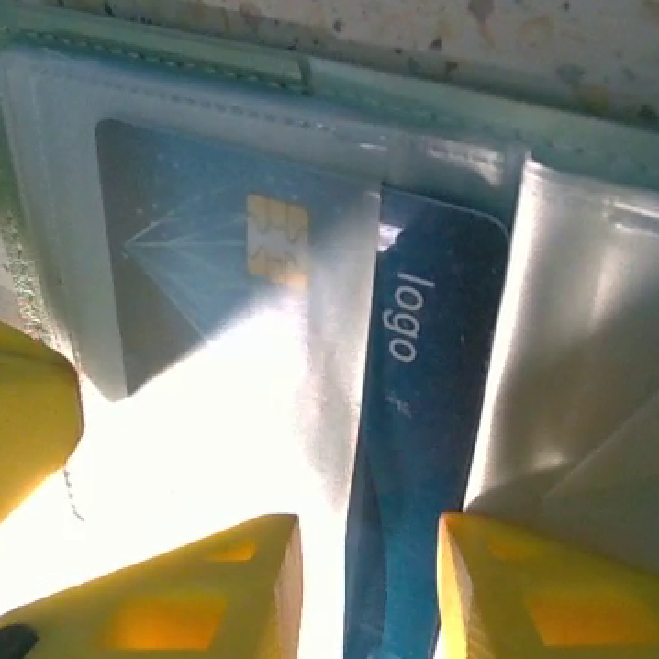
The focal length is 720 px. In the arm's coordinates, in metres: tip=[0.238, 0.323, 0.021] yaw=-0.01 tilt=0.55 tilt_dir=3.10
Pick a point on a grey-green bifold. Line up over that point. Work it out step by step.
Grey-green bifold: pixel (140, 44)
Spot straight below the gripper: (398, 515)
Error right in the image ≈ -0.040 m
Error up in the image ≈ 0.060 m
Image right, in the arm's axes = (cos(yaw), sin(yaw)) = (cos(-0.01), sin(-0.01)) = (1.000, -0.010)
Image up, in the arm's axes = (-sin(yaw), cos(yaw)) = (0.010, 1.000)
Move = error right × image right + error up × image up = -0.040 × (1.000, -0.010) + 0.060 × (0.010, 1.000) = (-0.039, 0.060) m
Target = tip + move = (0.238, 0.323) + (-0.039, 0.060) = (0.199, 0.383) m
Length of the move = √((-0.039)² + 0.060²) = 0.072 m
Already lined up (within 0.02 m)? 0.072 ≥ 0.02, so no
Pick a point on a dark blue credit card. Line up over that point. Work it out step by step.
Dark blue credit card: pixel (423, 388)
Spot straight below the gripper: (398, 515)
Error right in the image ≈ 0.003 m
Error up in the image ≈ 0.022 m
Image right, in the arm's axes = (cos(yaw), sin(yaw)) = (cos(-0.01), sin(-0.01)) = (1.000, -0.010)
Image up, in the arm's axes = (-sin(yaw), cos(yaw)) = (0.010, 1.000)
Move = error right × image right + error up × image up = 0.003 × (1.000, -0.010) + 0.022 × (0.010, 1.000) = (0.003, 0.022) m
Target = tip + move = (0.238, 0.323) + (0.003, 0.022) = (0.241, 0.345) m
Length of the move = √(0.003² + 0.022²) = 0.022 m
Already lined up (within 0.02 m)? 0.022 ≥ 0.02, so no
